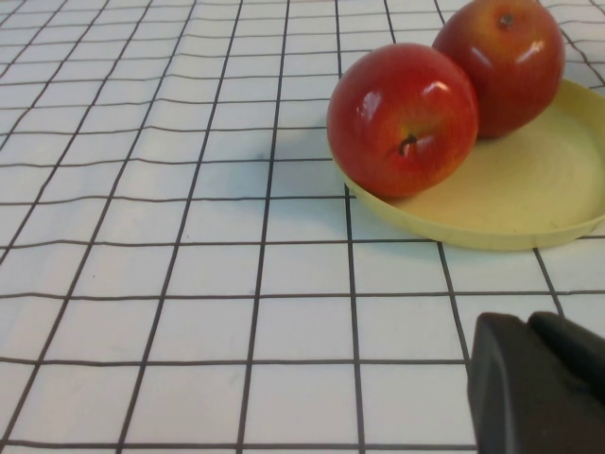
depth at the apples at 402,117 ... 28.9cm
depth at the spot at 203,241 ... 32.3cm
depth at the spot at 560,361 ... 9.2cm
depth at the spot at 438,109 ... 28.8cm
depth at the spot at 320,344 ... 26.5cm
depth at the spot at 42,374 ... 26.3cm
